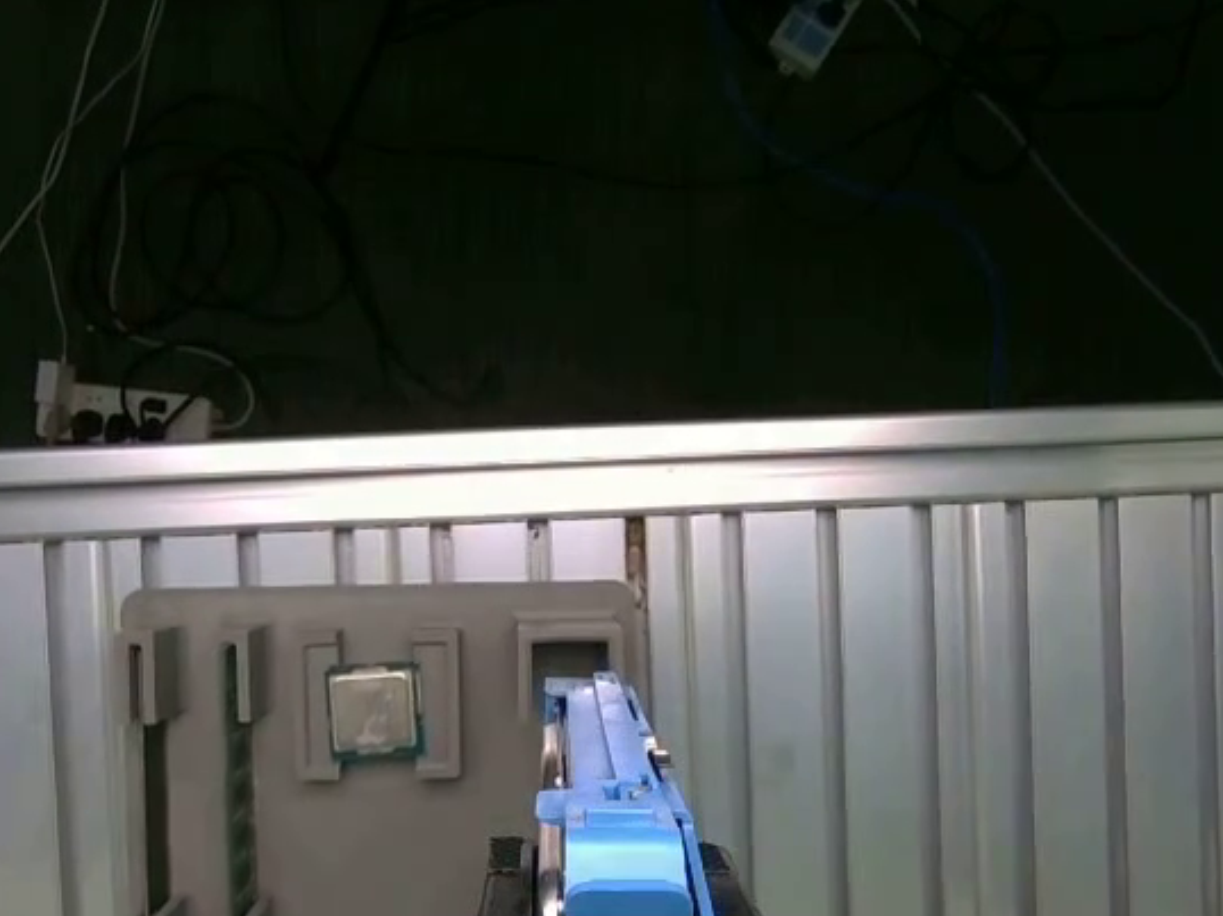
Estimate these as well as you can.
Would pulling the power strip to the right bring it closer to the centre of the photo? Yes
If the power strip and the disk swapped places, would the power strip end up closer to the camera than it is now? Yes
If the camera may only move in a straight line, which of the chip located at (x=378, y=710) or the power strip is the longer trip to bump? The power strip
Which side of the power strip is the midpoint between the chip located at (x=378, y=710) and the power strip, left or right? Right
